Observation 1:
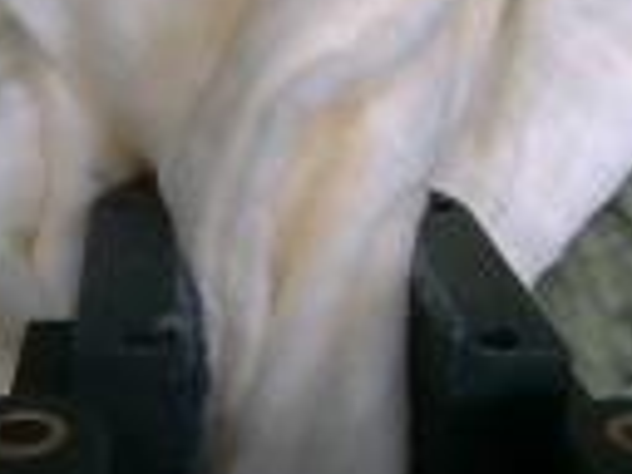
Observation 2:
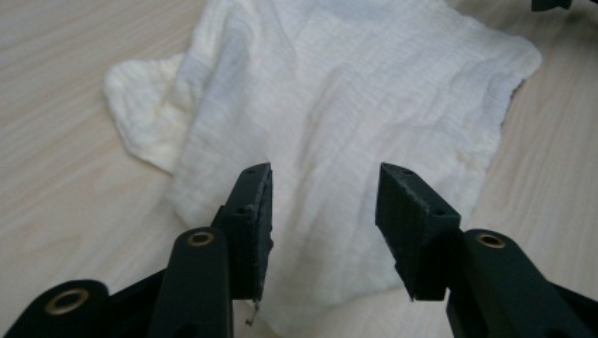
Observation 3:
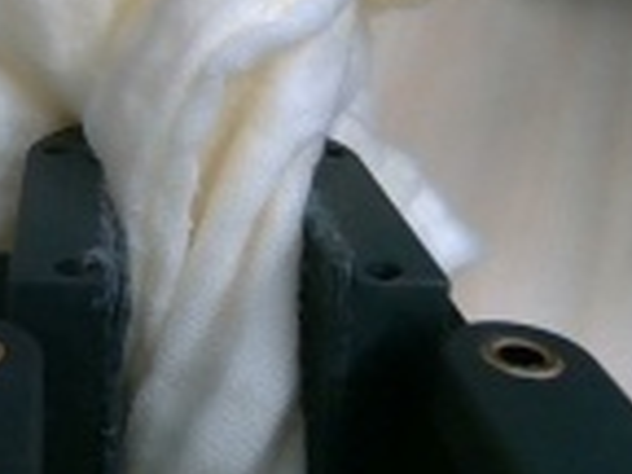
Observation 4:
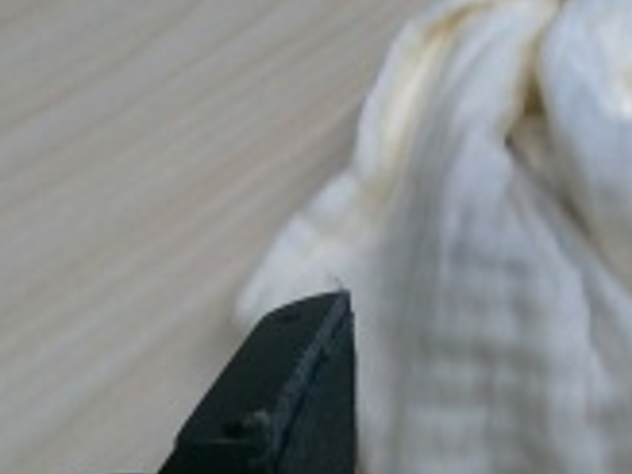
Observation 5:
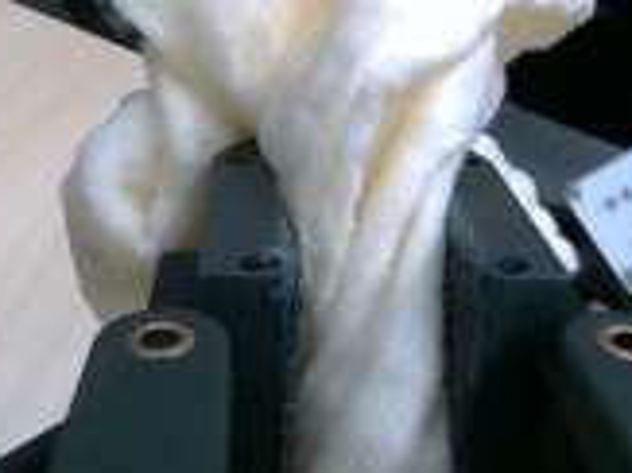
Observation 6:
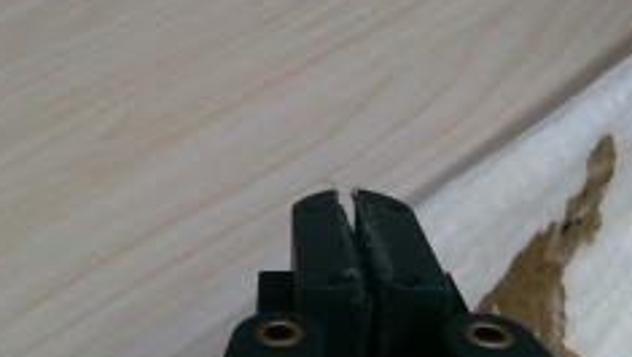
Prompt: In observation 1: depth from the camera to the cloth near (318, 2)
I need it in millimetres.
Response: It's about 87 mm away.

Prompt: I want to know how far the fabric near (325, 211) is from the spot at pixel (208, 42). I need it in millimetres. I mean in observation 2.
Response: I get 145 mm.

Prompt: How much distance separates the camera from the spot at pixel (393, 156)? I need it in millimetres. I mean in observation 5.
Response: Roughly 89 mm from the viewpoint.

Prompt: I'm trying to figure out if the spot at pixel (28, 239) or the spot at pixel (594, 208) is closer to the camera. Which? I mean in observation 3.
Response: The spot at pixel (28, 239) is nearer the lens.

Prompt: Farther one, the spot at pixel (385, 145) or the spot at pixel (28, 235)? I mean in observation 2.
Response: The spot at pixel (385, 145) is the farther one.

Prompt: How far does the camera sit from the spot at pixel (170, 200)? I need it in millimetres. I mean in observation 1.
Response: Estimated at 93 mm.

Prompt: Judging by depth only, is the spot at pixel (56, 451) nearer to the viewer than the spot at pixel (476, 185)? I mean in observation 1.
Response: yes

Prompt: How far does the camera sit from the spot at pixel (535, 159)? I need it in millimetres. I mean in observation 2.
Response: 202 mm.

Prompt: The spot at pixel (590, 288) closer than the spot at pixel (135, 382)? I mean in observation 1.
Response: no

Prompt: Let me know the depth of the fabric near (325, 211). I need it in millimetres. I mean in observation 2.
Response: It's about 165 mm away.

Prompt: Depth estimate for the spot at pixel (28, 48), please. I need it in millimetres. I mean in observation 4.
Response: 256 mm or so.

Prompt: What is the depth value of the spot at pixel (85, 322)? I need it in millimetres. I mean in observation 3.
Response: Somewhere near 77 mm.

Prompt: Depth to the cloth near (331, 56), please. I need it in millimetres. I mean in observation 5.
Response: I'd say 89 mm.

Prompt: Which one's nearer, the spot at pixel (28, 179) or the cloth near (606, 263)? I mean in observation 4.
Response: the cloth near (606, 263)

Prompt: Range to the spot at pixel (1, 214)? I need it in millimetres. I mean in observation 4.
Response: About 217 mm from the camera.

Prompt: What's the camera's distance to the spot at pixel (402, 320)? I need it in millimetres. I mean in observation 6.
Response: Somewhere near 79 mm.

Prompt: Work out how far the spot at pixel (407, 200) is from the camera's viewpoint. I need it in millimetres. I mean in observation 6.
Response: Looks like 214 mm.

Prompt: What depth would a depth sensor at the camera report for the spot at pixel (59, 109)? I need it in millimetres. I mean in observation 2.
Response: Around 174 mm.

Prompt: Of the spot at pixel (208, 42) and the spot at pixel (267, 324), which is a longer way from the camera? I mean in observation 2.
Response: I think the spot at pixel (208, 42).

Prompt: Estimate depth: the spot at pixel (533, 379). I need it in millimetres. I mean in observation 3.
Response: 75 mm.

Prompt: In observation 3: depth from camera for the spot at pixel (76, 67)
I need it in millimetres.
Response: About 96 mm.

